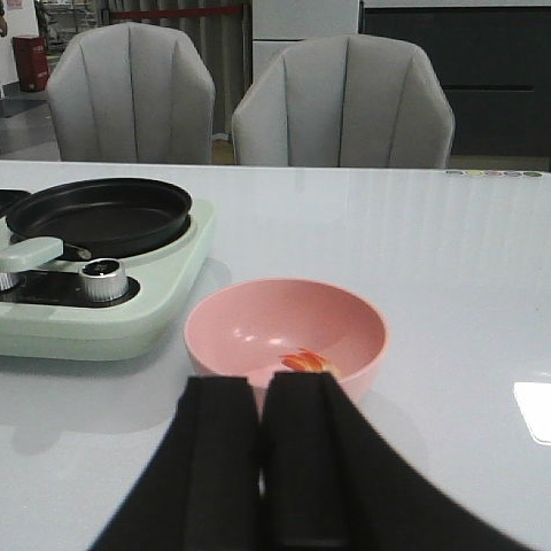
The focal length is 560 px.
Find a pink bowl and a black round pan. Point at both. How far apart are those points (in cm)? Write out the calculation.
Pink bowl: pixel (248, 324), depth ≈ 41.9 cm
Black round pan: pixel (110, 217), depth ≈ 55.7 cm
Offset in the image plane ≈ 16.3 cm
Depth offset = 55.7 - 41.9 = 13.8 cm
Total distance = √(offset in the image plane² + depth offset²) = √(16.3² + 13.8²) = 21.4 cm
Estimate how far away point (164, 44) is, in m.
1.704
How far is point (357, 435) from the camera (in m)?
0.090
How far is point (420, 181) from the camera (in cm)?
82.2
